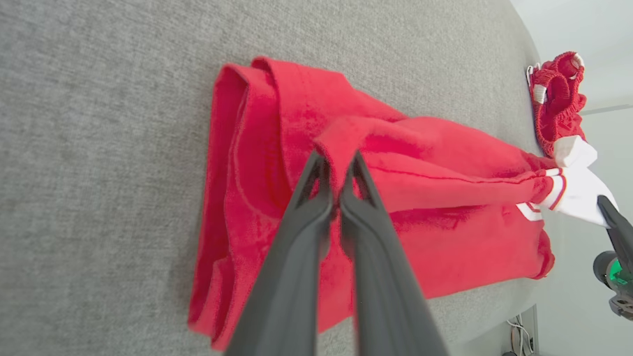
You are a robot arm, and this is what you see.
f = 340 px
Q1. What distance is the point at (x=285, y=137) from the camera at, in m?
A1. 0.121 m

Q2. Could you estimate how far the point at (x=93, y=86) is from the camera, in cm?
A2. 9.7 cm

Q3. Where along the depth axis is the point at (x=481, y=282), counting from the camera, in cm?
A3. 28.1 cm

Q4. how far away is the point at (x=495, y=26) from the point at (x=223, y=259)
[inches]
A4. 15.2 in

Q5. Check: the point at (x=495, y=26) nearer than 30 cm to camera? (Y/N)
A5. N

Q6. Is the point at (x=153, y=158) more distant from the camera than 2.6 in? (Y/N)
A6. Y

